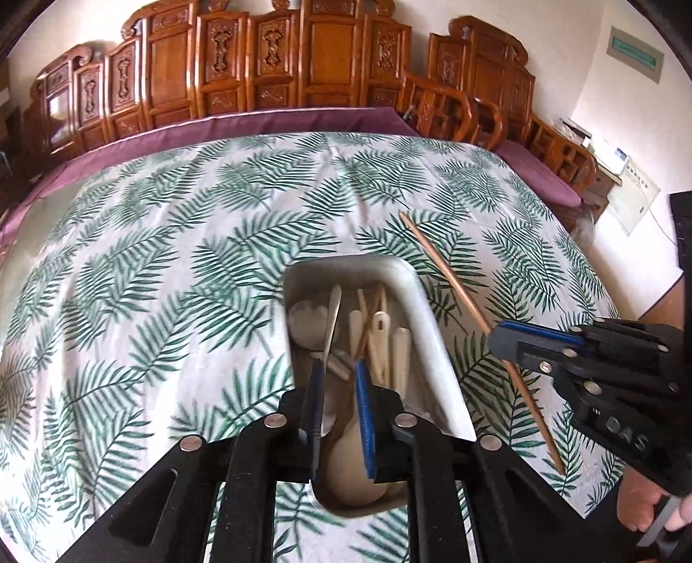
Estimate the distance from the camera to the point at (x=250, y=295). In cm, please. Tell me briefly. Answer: The depth of the point at (x=250, y=295) is 28.0 cm.
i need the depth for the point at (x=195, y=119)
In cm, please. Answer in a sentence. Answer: The point at (x=195, y=119) has a depth from the camera of 93.0 cm.
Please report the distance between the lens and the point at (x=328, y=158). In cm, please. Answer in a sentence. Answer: The camera is separated from the point at (x=328, y=158) by 48.4 cm.
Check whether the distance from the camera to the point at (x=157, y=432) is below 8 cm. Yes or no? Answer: no
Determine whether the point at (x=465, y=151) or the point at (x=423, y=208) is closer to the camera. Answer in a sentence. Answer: Between the point at (x=465, y=151) and the point at (x=423, y=208), the one more in the foreground is the point at (x=423, y=208).
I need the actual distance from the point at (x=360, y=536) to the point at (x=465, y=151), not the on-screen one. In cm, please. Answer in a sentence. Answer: A straight line from the point at (x=360, y=536) to the point at (x=465, y=151) would be 78.3 cm long.
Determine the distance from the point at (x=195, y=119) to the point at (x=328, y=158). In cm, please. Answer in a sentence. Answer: The direct distance between the point at (x=195, y=119) and the point at (x=328, y=158) works out to 90.6 cm.
